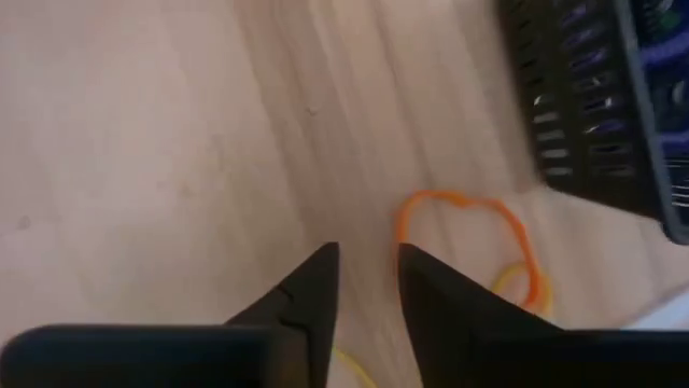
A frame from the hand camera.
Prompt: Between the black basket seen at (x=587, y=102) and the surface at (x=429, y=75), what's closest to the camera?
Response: The black basket seen at (x=587, y=102).

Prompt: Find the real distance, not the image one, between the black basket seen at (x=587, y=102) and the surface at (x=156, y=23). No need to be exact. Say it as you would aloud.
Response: Fourteen centimetres.

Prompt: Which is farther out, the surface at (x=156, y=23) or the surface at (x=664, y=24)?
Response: The surface at (x=664, y=24).

